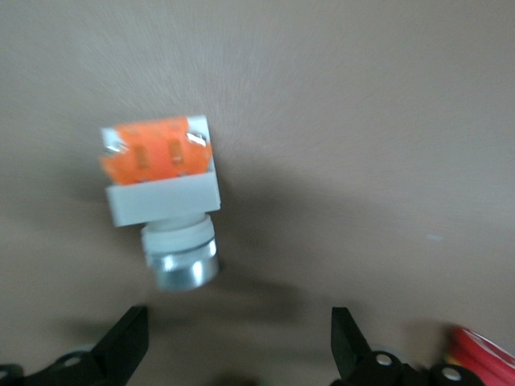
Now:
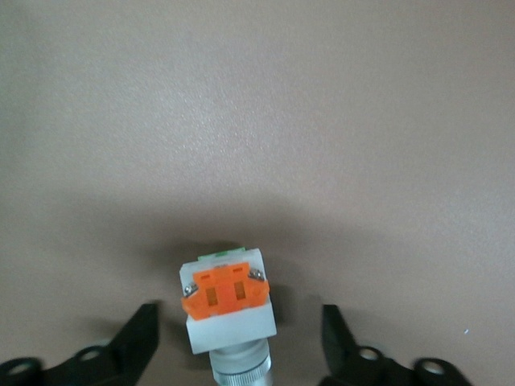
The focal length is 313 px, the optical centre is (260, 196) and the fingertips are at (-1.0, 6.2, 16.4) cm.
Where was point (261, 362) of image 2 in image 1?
[203, 244]
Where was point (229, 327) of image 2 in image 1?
[162, 194]
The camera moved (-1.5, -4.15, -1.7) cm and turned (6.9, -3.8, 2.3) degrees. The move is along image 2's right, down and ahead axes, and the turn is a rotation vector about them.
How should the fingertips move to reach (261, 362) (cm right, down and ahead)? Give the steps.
In image 1: (203, 244)
Lens distortion: small
With the camera's turn undone = (203, 244) rotated by (-6.9, 3.8, -2.3) degrees = (226, 285)
Shift in y = 285 − 362 = -77 px
Pixels from centre = 285 − 196 = 89 px
Depth = (focal length × move down − pixels from centre × move ahead) / shift = (313 × (-4.15) − 89 × (-1.7)) / (-77) = (-1298.95 − (-151.3)) / (-77) = -1147.65 / (-77) = 14.9 cm
Right of the camera = (x − centre x) × depth / focal length = (261 − 260) × 14.9 / 313 = 0.0 cm
Down from the camera = (y − centre y) × depth / focal length = (362 − 196) × 14.9 / 313 = 7.9 cm
From the fingertips = (right, down, depth) − fingertips = (0.0, 7.9, 14.9) − (-1.0, 6.2, 16.4) = (1.0, 1.7, -1.5) cm
Would the fingertips close on that exact spot? maybe
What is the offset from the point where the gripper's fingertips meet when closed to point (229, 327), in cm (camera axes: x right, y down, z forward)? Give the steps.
In image 1: (162, 194)
Lens distortion: small
With the camera's turn undone = (162, 194) rotated by (-6.9, 3.8, -2.3) degrees = (185, 235)
Shift in y = 235 − 327 = -92 px
Pixels from centre = 235 − 196 = 39 px
Depth = (focal length × move down − pixels from centre × move ahead) / shift = (313 × (-4.15) − 39 × (-1.7)) / (-92) = (-1298.95 − (-66.3)) / (-92) = -1232.65 / (-92) = 13.4 cm
Right of the camera = (x − centre x) × depth / focal length = (229 − 260) × 13.4 / 313 = -1.3 cm
Down from the camera = (y − centre y) × depth / focal length = (327 − 196) × 13.4 / 313 = 5.6 cm
From the fingertips = (right, down, depth) − fingertips = (-1.3, 5.6, 13.4) − (-1.0, 6.2, 16.4) = (-0.3, -0.6, -3.0) cm
Would the fingertips close on that exact spot? maybe
